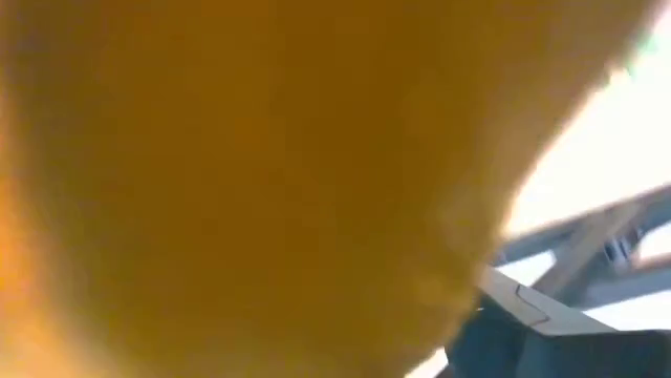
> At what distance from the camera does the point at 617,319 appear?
10.5 in
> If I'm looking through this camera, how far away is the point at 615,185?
10.4 in
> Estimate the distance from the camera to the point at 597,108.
10.1 in
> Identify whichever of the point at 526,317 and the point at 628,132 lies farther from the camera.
The point at 628,132
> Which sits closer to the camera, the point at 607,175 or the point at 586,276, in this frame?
The point at 586,276
